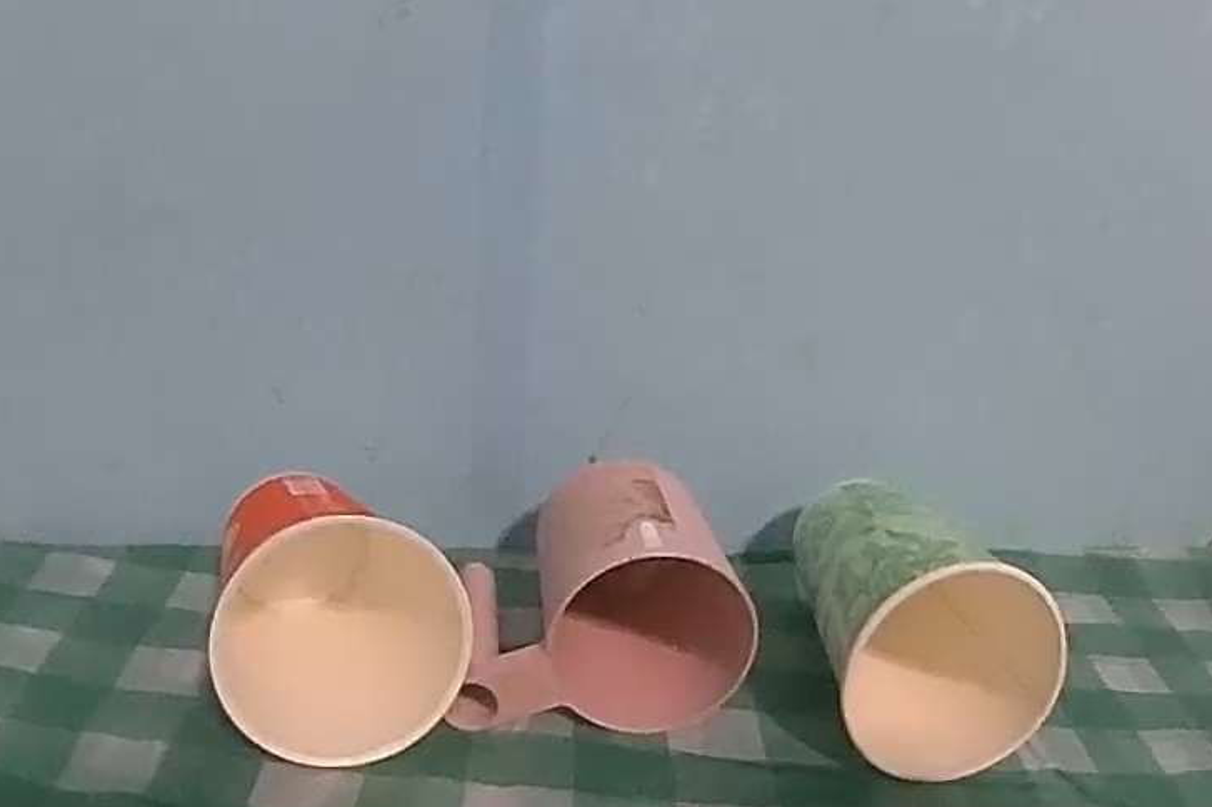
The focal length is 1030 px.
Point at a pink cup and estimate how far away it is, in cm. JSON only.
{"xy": [647, 617], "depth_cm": 39.8}
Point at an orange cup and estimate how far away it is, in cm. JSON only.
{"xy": [342, 632], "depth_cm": 37.0}
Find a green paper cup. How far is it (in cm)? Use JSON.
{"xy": [944, 647], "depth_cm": 37.9}
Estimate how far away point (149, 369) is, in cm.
42.5
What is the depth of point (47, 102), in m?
0.366
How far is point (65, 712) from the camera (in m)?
0.342
